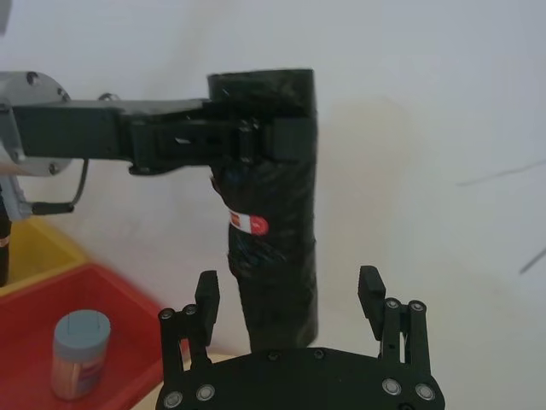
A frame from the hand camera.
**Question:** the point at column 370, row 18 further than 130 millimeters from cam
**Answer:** Yes

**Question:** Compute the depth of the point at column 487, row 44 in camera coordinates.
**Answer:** Depth: 23.4 centimeters.

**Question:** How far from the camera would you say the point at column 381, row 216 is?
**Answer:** 29.0 centimeters.

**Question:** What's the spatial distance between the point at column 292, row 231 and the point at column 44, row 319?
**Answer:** ~37.4 centimeters

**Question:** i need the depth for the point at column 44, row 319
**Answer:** Approximately 38.5 centimeters.

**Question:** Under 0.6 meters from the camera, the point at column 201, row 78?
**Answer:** Yes

